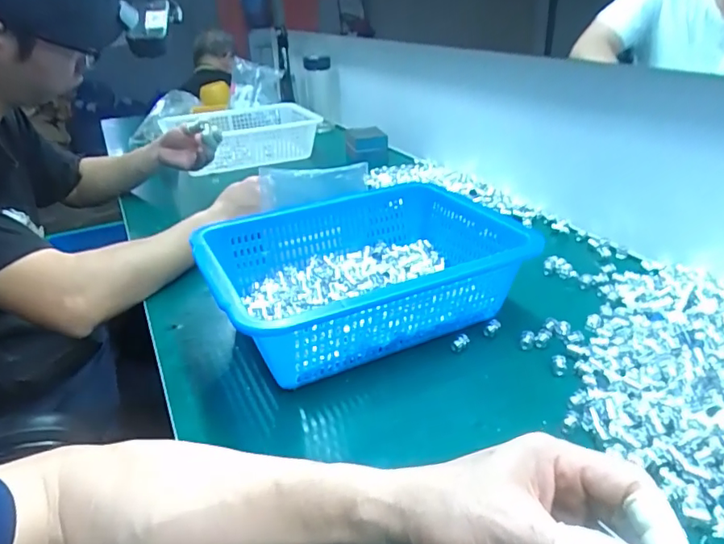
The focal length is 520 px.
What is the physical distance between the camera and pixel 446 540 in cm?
24.5

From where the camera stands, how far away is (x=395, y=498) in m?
0.266

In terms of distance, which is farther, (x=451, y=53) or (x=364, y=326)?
(x=451, y=53)

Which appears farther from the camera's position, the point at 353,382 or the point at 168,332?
the point at 168,332

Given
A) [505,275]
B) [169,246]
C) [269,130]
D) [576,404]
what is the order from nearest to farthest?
[576,404]
[505,275]
[169,246]
[269,130]

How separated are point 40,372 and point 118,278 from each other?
0.238m

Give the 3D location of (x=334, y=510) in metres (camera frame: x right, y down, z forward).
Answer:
(-0.015, 0.126, 0.273)

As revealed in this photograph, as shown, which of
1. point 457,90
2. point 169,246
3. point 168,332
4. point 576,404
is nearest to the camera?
point 576,404

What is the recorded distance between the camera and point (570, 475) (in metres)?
0.253

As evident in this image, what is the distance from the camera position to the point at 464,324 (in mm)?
515

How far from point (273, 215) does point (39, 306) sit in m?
0.261

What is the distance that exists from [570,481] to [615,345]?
0.875 ft

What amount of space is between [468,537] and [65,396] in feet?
2.145

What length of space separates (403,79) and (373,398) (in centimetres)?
90.5

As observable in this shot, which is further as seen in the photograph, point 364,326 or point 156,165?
point 156,165

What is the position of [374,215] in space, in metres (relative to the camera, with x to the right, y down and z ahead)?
(0.015, -0.069, 0.635)

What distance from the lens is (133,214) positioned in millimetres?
980

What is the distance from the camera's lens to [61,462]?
32.1 cm

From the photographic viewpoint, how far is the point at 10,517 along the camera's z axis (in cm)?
27.6

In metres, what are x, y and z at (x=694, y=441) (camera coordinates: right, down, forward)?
(0.231, 0.118, 0.359)

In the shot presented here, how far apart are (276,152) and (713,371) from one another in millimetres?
904

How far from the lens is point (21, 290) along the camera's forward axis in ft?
1.736

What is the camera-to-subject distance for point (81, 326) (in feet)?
1.823
